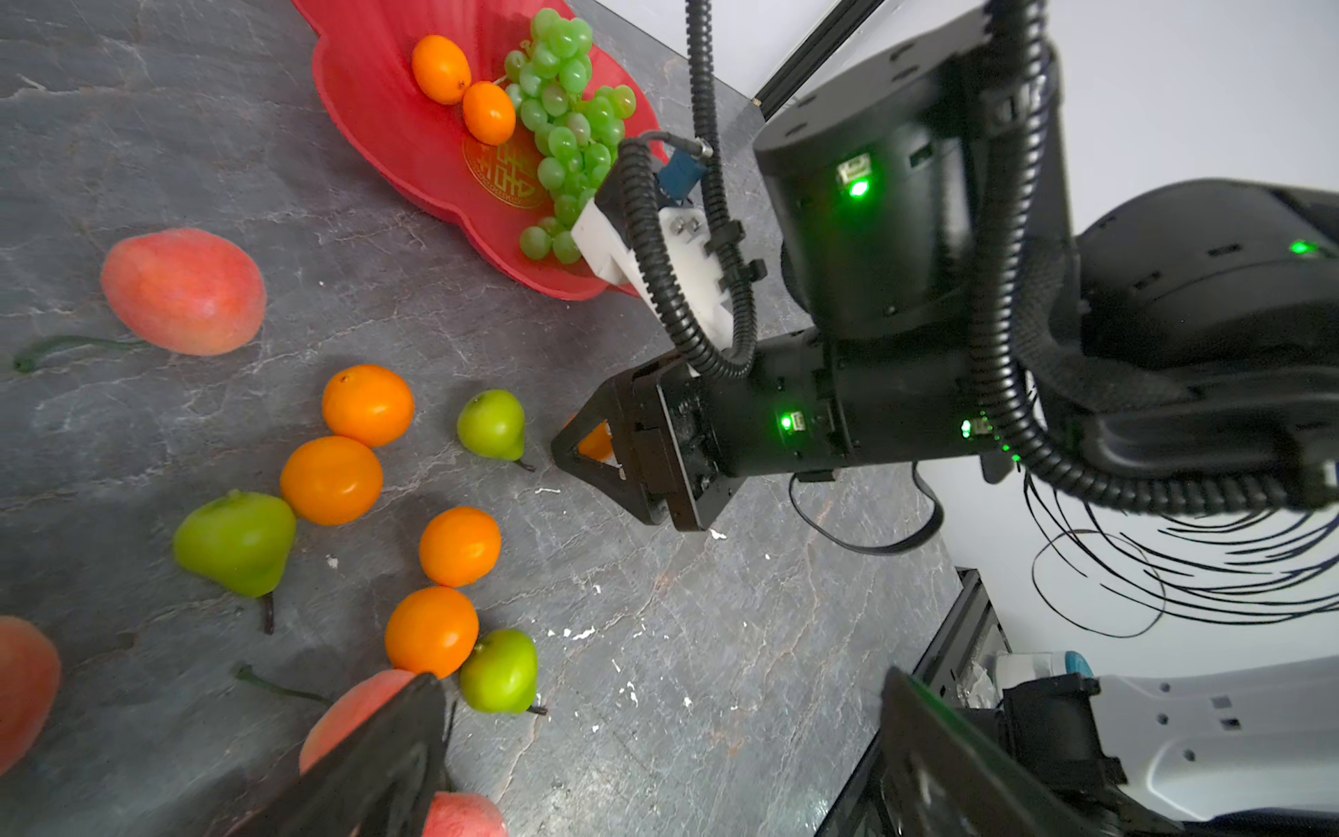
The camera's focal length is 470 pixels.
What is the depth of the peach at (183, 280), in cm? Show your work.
Actual size ~ 4.0 cm
Edge pixels: (173, 351), (192, 230)
Size in the image = sqrt((192 - 173)**2 + (351 - 230)**2) = 122 px
Distance = focal length * actual size / size in the image = 470 * 4.0 / 122 = 15.4 cm
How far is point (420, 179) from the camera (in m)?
0.270
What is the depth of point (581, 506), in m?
0.272
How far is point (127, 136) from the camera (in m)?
0.192
